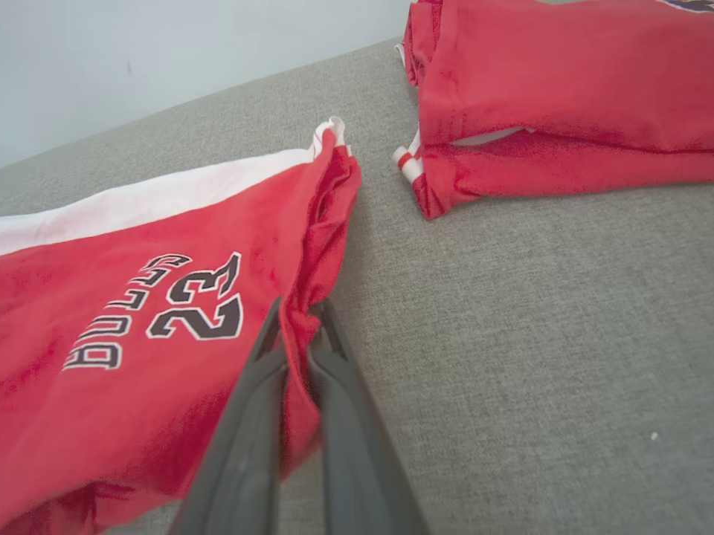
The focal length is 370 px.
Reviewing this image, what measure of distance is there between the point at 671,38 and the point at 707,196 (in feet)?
0.242

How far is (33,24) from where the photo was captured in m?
0.376

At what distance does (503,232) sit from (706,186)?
86 millimetres

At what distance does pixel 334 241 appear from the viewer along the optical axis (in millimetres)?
133

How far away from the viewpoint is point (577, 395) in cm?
11.9

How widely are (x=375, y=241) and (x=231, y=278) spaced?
0.220ft

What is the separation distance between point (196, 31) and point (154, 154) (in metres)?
0.244

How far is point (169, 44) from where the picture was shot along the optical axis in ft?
1.369

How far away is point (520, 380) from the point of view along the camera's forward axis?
0.125m

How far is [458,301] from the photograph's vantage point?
0.145m

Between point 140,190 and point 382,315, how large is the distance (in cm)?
14.6

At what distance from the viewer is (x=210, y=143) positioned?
254 millimetres

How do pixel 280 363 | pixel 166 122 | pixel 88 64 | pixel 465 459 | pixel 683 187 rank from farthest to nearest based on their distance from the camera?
pixel 88 64
pixel 166 122
pixel 683 187
pixel 465 459
pixel 280 363

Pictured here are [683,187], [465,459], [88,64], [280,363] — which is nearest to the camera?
[280,363]

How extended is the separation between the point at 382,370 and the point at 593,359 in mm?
69

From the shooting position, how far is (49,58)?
0.401m

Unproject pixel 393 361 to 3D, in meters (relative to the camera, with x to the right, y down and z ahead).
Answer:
(0.013, 0.035, 0.134)

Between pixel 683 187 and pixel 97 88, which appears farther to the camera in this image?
pixel 97 88

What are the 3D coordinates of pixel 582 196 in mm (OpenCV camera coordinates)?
(96, -30, 168)

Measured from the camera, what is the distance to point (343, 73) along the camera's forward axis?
290 mm

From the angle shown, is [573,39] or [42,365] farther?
[573,39]

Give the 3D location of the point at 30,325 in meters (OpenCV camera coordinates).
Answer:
(-0.144, 0.025, 0.141)

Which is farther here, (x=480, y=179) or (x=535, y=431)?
(x=480, y=179)
